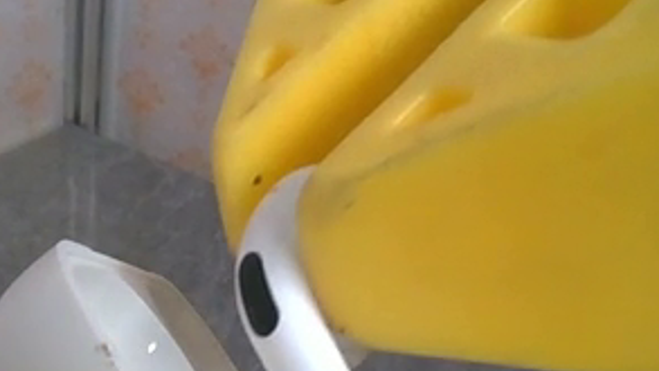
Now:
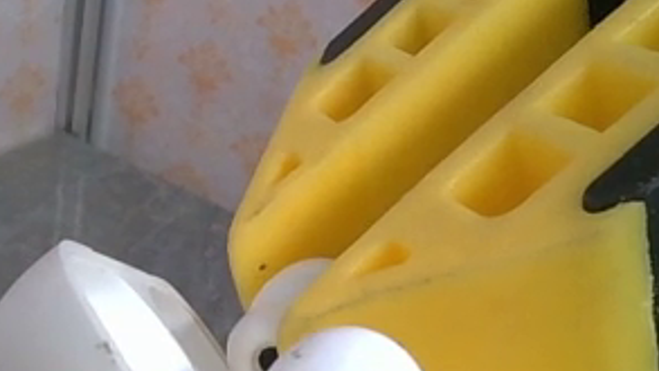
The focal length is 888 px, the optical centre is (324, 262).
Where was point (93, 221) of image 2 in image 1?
[105, 210]
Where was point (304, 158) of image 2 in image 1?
moved
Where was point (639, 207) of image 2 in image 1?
moved
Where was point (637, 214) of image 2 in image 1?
moved
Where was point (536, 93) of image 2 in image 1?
moved
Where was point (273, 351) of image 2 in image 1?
moved
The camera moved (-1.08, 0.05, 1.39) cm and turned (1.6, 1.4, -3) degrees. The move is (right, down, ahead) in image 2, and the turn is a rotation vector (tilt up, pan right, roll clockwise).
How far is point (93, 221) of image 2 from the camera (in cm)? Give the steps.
In image 1: (105, 210)
Lens distortion: small
Corrected for the turn = (105, 210) rotated by (-1.6, -1.4, 3) degrees = (85, 223)
Shift in x = 85 - 93 = -8 px, too small to triangulate
Depth by eye ≈ 72.8 cm
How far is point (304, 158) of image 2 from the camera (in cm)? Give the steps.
In image 1: it moved, so can't triangulate
Depth by eye ≈ 11.2 cm
